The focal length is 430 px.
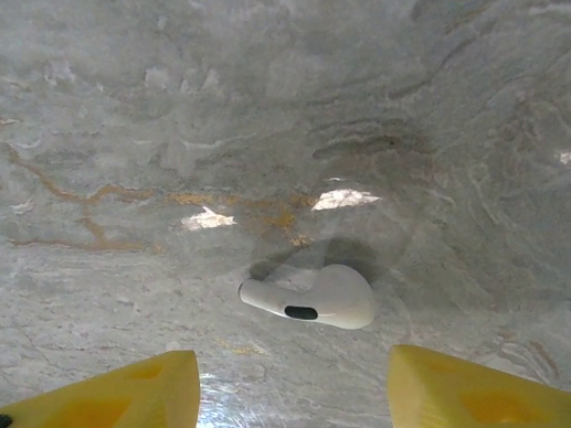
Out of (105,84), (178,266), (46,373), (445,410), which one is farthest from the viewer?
(46,373)

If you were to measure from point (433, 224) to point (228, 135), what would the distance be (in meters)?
0.047

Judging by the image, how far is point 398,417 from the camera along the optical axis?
0.086 meters

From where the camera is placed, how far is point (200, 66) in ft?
0.272

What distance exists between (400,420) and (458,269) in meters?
0.034

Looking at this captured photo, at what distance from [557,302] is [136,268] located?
103 millimetres

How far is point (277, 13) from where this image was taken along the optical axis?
7.5 centimetres

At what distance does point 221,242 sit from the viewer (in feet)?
0.347

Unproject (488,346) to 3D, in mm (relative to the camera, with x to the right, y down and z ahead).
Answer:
(50, 33, 105)

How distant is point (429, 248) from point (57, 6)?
0.090 meters

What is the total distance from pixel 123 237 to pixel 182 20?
0.192 feet

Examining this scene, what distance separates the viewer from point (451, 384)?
2.85 inches

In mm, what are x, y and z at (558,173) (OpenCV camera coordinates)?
(51, -8, 79)

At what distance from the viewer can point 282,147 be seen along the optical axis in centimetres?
8.9

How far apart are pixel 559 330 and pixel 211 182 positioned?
0.086m

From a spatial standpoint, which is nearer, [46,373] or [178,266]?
[178,266]

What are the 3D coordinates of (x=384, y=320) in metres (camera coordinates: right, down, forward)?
(0.025, 0.027, 0.108)

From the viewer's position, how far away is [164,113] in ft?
0.295

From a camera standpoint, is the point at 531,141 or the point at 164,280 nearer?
the point at 531,141

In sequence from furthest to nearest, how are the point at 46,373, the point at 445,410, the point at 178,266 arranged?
1. the point at 46,373
2. the point at 178,266
3. the point at 445,410

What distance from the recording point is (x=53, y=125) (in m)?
0.098

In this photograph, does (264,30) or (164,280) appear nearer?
(264,30)

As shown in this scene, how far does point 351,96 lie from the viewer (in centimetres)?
8.0
